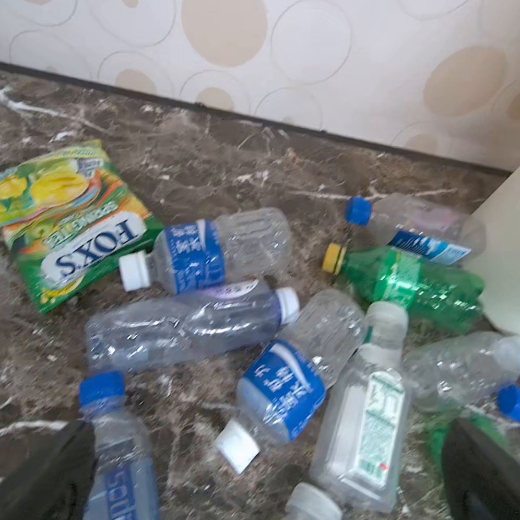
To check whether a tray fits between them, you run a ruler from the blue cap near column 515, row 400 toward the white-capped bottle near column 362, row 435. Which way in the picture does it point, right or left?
left
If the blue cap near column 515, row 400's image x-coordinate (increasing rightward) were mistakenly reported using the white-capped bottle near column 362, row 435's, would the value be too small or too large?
too small
